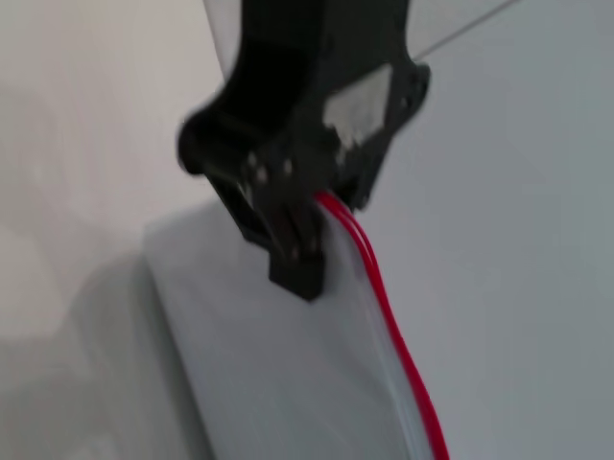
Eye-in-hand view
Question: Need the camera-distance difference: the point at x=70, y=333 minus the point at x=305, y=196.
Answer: About 8.8 cm.

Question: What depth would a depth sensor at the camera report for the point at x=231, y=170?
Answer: The point at x=231, y=170 sits about 12.5 cm away.

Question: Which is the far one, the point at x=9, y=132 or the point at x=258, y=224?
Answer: The point at x=9, y=132 sits farther back.

